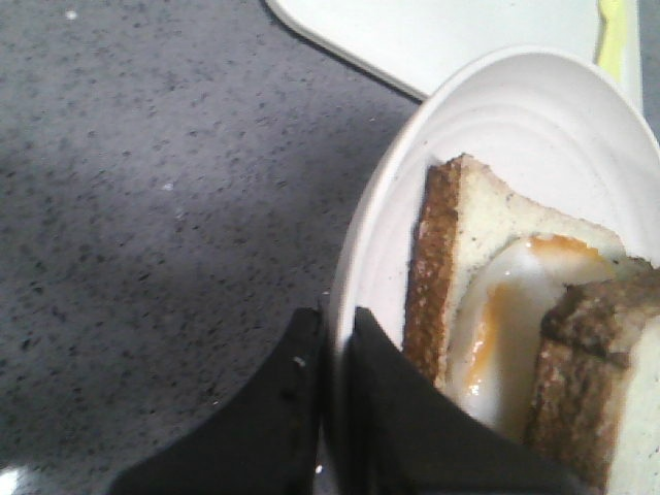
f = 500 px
> Tell which is farther away: the spot at pixel (70, 277) or the spot at pixel (589, 339).
The spot at pixel (70, 277)
> which of the spot at pixel (633, 330) and the spot at pixel (270, 342) does the camera see from farther away
The spot at pixel (270, 342)
> Which is closer to where the photo was taken from, the spot at pixel (170, 165) or the spot at pixel (461, 141)?
The spot at pixel (461, 141)
> Estimate the distance that separates the spot at pixel (461, 141) and the spot at pixel (589, 339).
75 mm
> how far away is the spot at pixel (256, 138) from the camera in this shot
234 mm
> For the log: distance between the spot at pixel (633, 330) and the spot at pixel (256, 138)?
166 mm
